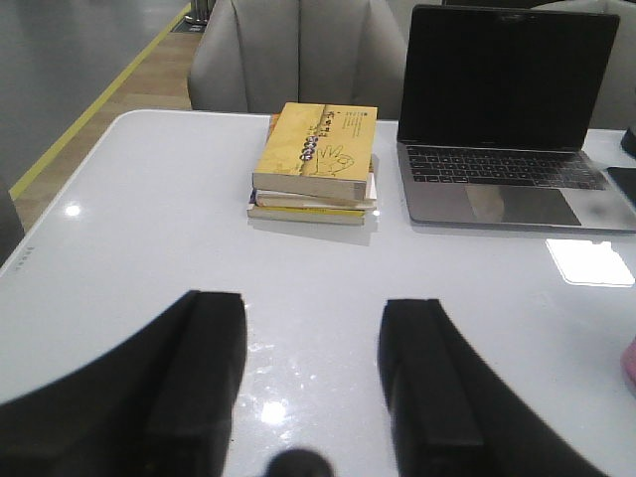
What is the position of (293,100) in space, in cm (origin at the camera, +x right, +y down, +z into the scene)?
(-5.7, -26.4, 111.3)

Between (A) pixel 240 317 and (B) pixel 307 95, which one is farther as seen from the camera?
(B) pixel 307 95

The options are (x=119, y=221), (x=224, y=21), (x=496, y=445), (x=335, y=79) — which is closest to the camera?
(x=496, y=445)

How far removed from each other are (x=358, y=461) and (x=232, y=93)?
839 mm

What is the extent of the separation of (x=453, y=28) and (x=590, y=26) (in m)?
0.20

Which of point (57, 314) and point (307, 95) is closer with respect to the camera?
point (57, 314)

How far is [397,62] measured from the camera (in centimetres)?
102.0

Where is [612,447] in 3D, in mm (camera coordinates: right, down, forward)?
(247, 195, 412)

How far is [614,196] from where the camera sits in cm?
69.4

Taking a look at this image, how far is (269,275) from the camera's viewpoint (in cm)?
55.7

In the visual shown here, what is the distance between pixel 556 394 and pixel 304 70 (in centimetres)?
84.1

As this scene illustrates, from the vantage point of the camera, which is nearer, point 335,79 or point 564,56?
point 564,56

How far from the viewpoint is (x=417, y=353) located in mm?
92

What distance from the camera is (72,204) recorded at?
64.4 centimetres

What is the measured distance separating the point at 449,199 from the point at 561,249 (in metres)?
0.15

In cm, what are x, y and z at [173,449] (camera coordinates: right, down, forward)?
(-2.2, 3.6, 7.5)

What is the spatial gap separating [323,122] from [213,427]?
66.5 centimetres

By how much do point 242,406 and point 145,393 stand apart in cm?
37.8

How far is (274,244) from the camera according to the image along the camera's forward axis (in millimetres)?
599

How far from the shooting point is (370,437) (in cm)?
41.2

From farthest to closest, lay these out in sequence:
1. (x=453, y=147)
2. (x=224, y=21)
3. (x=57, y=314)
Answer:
(x=224, y=21) → (x=453, y=147) → (x=57, y=314)

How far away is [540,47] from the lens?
2.373 ft

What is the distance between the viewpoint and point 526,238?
2.054 ft
